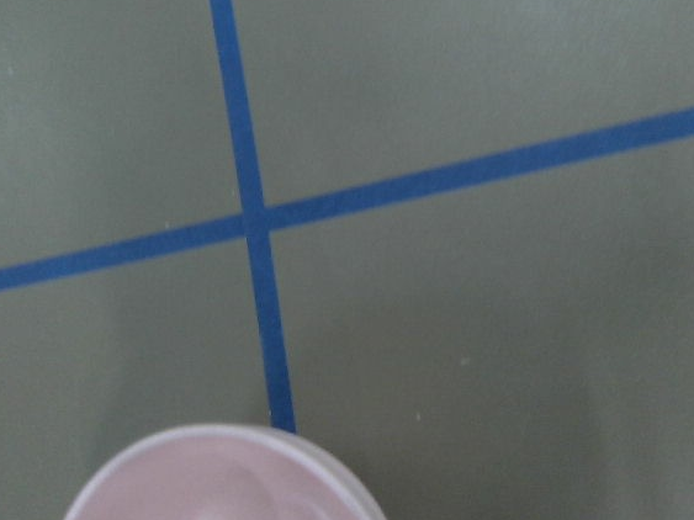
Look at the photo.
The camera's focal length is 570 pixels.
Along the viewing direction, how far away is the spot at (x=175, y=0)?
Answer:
About 24.9 cm.
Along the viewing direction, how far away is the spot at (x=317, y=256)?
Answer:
About 22.9 cm.
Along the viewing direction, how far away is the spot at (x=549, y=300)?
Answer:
About 20.8 cm.
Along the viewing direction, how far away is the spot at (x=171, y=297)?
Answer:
About 24.2 cm.
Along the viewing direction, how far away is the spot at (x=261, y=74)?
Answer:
About 24.0 cm.
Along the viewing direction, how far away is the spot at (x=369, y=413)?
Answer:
About 22.2 cm.
